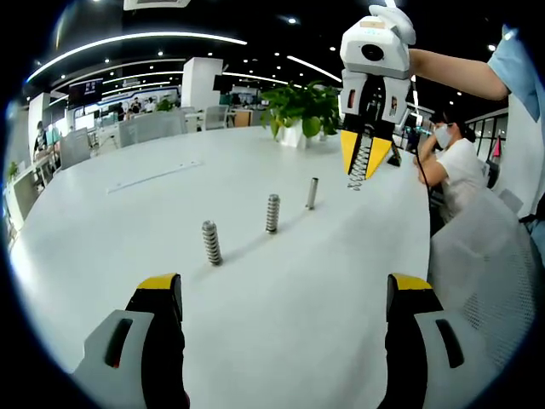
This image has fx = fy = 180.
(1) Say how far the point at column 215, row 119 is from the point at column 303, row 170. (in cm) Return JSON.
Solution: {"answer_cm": 298.0}
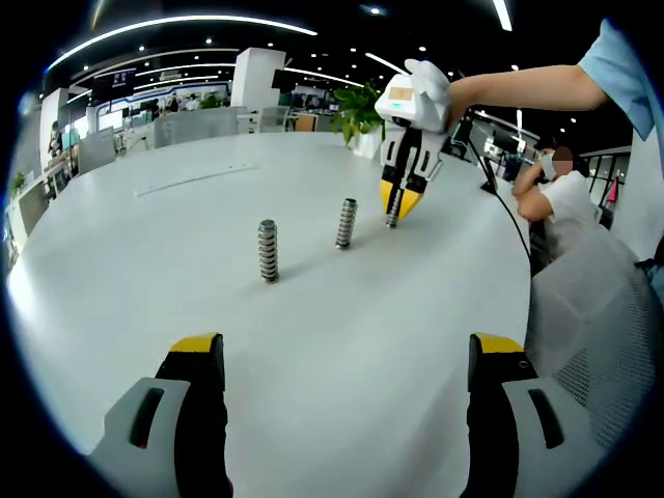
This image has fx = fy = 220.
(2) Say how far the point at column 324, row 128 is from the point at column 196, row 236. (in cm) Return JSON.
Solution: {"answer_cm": 488.3}
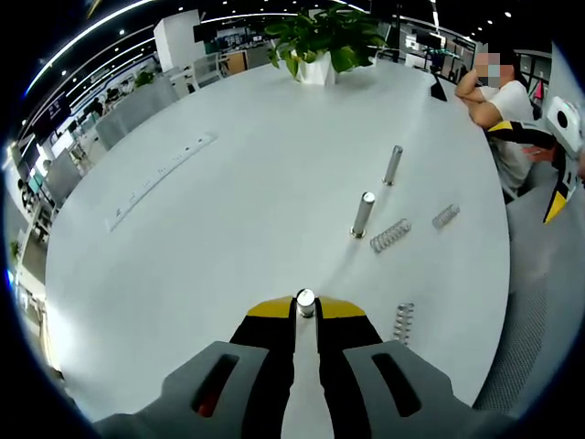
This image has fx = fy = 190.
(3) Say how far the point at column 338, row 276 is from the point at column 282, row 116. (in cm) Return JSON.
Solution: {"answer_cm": 35.0}
